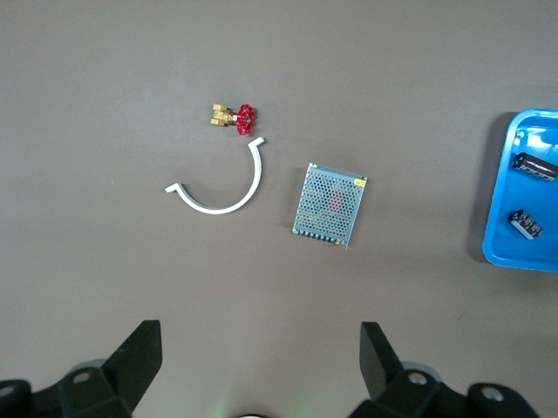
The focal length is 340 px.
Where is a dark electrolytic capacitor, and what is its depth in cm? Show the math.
Pixel: (520, 218)
Opposite edges: (513, 213), (537, 236)
Apparent size = √((537 - 513)² + (236 - 213)²) = 33 px
Actual size ≈ 5.3 cm
Depth = focal length × actual size / apparent size = 340 × 5.3 / 33 = 54.6 cm
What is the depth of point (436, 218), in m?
0.603
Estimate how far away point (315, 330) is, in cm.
65.7
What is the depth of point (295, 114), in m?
0.591
